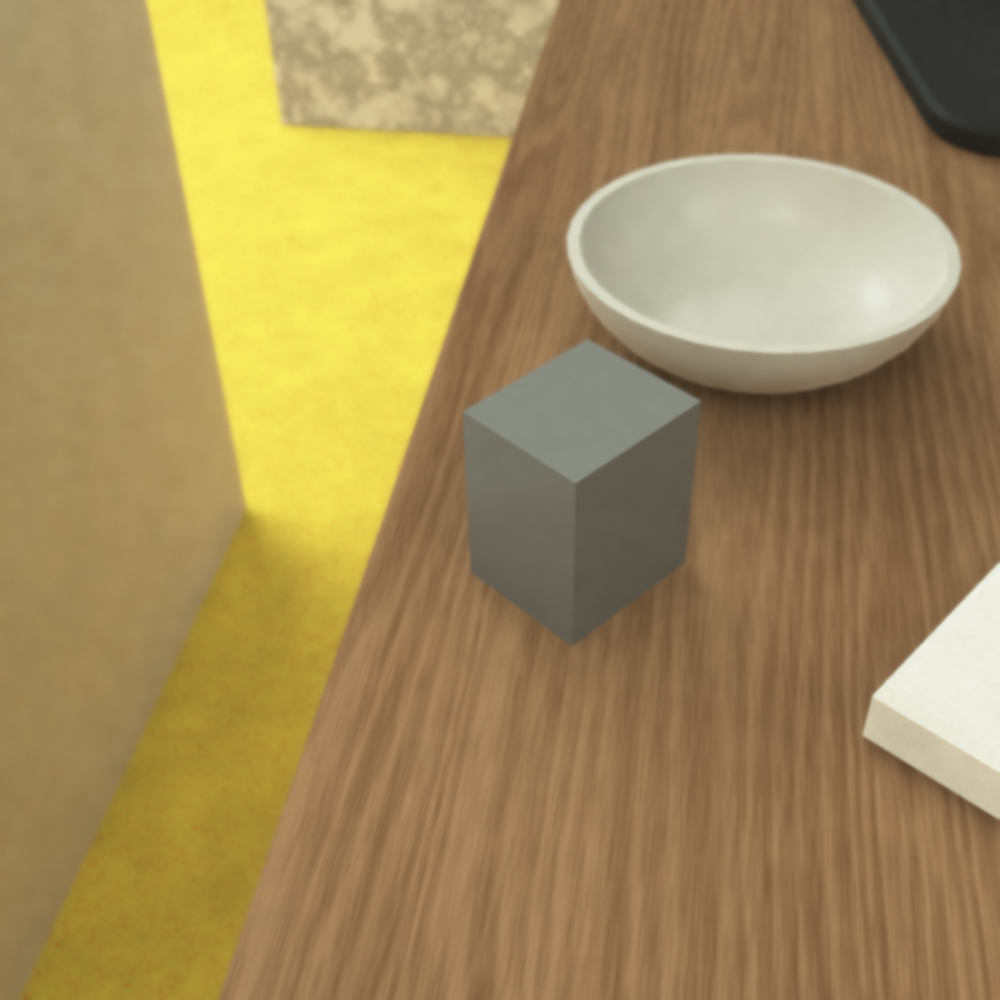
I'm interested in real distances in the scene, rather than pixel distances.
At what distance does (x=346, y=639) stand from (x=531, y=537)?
4.5 cm

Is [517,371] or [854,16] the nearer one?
[517,371]

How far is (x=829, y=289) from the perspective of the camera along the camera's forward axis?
355mm

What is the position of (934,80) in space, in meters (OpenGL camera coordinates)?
(0.146, 0.141, -0.443)

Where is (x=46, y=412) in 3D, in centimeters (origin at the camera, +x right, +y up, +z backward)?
(-29.4, 5.7, -85.2)

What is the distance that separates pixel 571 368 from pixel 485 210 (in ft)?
4.82

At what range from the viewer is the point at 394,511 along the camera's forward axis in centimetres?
29.8

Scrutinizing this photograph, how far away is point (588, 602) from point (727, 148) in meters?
0.22

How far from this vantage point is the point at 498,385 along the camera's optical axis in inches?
13.14

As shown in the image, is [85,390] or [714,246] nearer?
[714,246]

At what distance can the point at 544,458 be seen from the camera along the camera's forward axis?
243 millimetres

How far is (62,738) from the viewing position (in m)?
0.92

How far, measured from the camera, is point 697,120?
44.6 cm

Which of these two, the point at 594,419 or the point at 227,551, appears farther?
the point at 227,551

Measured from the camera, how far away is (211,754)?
1.04 m

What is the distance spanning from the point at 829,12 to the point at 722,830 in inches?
15.29

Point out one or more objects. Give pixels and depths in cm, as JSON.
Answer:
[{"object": "bowl", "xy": [761, 269], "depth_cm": 36.4}]

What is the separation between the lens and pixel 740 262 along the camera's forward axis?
14.39 inches
